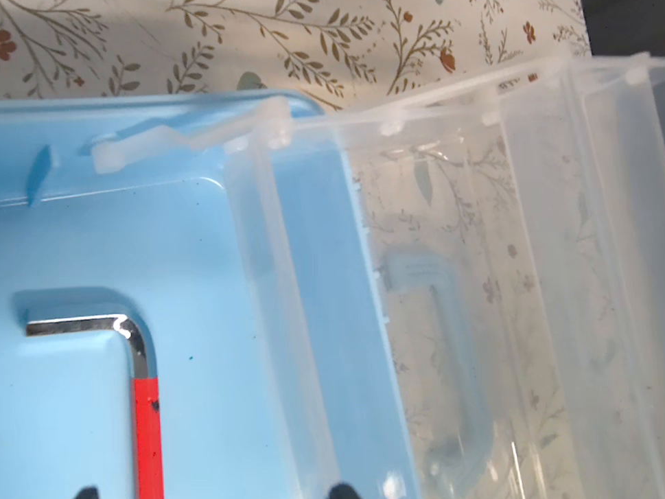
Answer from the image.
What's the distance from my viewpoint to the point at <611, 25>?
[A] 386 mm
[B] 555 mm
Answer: B
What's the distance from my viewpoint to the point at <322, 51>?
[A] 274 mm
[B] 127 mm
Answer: A
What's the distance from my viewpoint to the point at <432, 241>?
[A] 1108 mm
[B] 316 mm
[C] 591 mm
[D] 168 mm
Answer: B
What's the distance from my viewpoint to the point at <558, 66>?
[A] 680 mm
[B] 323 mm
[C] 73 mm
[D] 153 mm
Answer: D
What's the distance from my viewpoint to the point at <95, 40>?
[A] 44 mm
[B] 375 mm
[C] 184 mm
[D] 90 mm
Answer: C
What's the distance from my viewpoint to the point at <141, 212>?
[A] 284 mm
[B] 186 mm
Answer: B
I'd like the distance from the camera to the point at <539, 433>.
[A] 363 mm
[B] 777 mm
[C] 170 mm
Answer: A
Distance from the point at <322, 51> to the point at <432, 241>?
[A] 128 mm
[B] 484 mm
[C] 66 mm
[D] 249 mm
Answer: A
